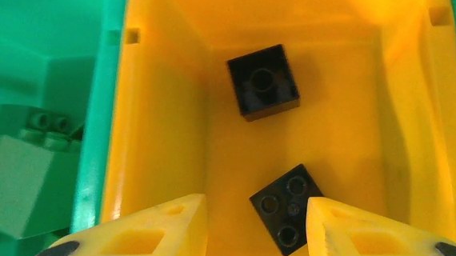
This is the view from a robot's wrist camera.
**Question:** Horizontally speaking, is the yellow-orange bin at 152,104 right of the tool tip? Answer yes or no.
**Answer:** no

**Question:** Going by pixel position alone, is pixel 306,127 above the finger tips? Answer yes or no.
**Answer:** yes

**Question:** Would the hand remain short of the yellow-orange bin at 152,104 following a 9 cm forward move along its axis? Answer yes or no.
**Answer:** no

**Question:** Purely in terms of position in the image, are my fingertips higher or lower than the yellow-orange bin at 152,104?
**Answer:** lower

